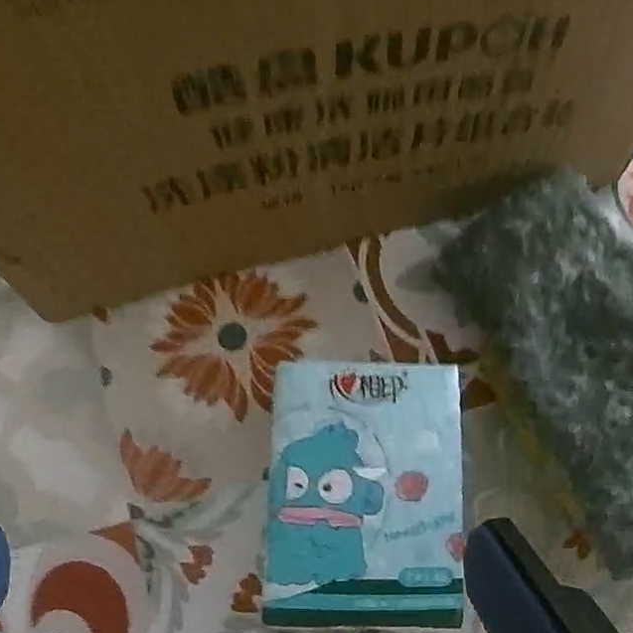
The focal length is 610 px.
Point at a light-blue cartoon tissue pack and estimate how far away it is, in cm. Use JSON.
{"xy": [363, 491], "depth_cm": 15.1}
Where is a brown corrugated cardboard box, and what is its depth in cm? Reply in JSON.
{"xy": [273, 11], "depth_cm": 11.2}
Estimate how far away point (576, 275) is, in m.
0.17
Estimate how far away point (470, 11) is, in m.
0.12
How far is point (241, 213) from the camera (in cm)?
17.9
